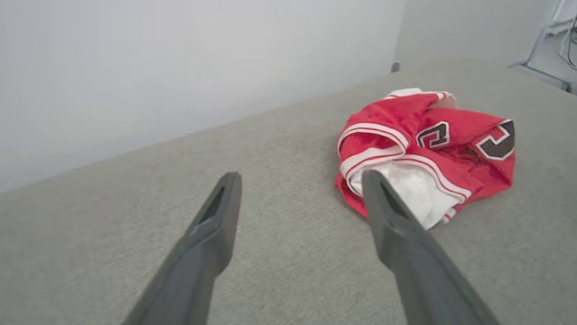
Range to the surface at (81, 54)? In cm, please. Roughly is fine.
about 41 centimetres
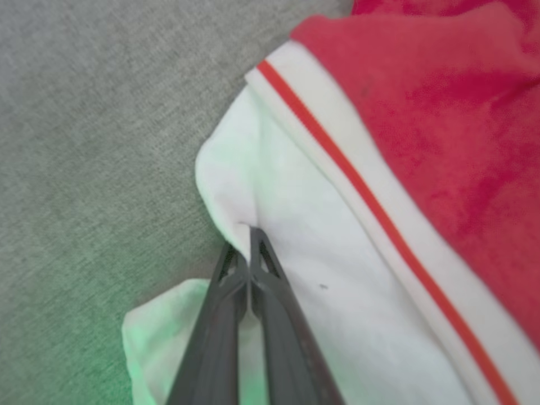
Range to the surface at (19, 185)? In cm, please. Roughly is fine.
about 10 centimetres
